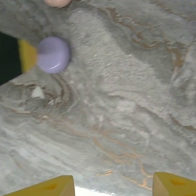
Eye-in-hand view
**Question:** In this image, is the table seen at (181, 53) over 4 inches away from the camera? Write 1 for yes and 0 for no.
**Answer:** 1

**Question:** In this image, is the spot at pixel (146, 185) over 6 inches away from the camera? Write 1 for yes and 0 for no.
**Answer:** 1

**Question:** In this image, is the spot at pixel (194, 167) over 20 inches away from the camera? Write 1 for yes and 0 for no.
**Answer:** 0

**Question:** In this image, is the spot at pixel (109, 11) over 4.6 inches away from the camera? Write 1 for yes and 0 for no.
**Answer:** 1

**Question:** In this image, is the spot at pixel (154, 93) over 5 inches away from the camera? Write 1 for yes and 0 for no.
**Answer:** 1

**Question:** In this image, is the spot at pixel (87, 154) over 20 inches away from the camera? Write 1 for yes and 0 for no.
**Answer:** 0

